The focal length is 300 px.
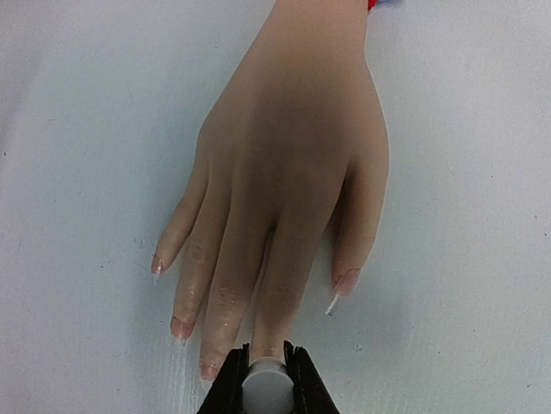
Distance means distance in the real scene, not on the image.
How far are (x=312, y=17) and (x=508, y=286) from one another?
0.169m

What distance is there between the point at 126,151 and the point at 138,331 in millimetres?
102

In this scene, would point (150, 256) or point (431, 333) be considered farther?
point (150, 256)

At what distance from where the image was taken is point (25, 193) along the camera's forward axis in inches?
6.60

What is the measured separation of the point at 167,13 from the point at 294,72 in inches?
5.39

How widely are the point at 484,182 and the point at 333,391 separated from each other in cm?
13.3

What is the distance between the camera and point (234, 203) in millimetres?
117

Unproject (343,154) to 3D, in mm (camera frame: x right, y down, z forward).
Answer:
(30, -21, 114)

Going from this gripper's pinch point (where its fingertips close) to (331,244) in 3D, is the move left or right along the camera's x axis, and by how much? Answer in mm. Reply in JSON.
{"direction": "right", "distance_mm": 26}

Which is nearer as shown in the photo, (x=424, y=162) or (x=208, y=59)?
(x=424, y=162)

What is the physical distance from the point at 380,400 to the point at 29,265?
0.231 metres

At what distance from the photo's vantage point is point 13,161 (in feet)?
0.577

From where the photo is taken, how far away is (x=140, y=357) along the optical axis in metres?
0.137

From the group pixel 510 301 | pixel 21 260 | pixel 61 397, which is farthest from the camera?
pixel 21 260

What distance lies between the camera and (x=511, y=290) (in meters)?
0.118

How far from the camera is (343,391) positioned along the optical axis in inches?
4.81

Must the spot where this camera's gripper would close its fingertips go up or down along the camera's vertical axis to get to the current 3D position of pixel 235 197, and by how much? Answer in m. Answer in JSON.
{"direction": "up", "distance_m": 0.055}

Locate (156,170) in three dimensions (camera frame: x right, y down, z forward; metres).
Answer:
(-0.062, -0.021, 0.154)

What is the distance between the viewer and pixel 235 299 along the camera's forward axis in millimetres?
115

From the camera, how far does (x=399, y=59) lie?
0.487 feet

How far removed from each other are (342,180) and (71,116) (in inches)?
7.36

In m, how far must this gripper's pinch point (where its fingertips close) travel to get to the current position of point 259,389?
0.023

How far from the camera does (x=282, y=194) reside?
11.3cm

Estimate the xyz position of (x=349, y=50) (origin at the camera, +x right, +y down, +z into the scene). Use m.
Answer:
(0.037, -0.071, 0.119)

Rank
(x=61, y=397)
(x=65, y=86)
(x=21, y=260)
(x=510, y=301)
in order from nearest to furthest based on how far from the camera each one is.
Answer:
(x=510, y=301)
(x=61, y=397)
(x=21, y=260)
(x=65, y=86)

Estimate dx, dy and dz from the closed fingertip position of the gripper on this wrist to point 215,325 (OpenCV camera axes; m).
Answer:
(-0.025, -0.002, 0.022)

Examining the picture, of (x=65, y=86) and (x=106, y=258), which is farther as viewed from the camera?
(x=65, y=86)
